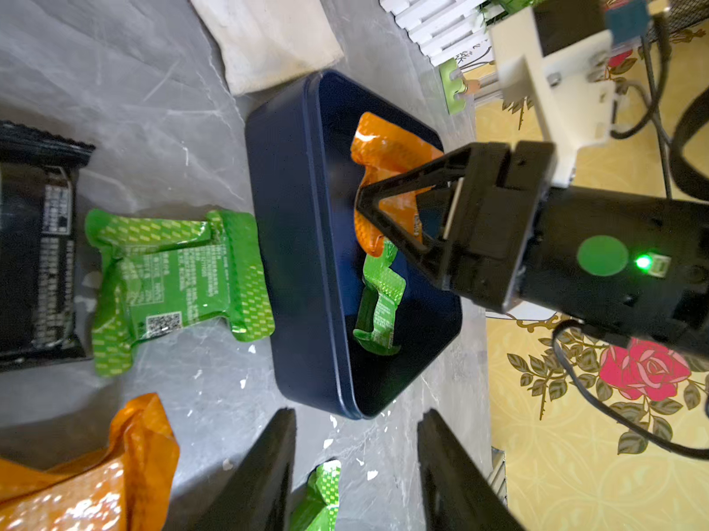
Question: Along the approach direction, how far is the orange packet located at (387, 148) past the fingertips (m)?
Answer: about 0.141 meters

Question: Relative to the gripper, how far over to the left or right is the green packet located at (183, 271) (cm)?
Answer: left 7.7 centimeters

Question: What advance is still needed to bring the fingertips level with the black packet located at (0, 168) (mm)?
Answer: about 32 millimeters

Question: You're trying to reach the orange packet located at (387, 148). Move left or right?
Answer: right

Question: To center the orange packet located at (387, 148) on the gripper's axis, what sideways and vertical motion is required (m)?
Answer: right 0.023 meters, up 0.060 meters

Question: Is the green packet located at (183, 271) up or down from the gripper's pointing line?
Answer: up

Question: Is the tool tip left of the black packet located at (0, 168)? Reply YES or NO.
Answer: NO

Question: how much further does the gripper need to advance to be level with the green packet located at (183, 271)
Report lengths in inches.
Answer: about 2.2 inches

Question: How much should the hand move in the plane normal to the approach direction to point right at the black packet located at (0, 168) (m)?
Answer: left 0.110 meters, up 0.070 meters

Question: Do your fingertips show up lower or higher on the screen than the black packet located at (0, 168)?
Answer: lower

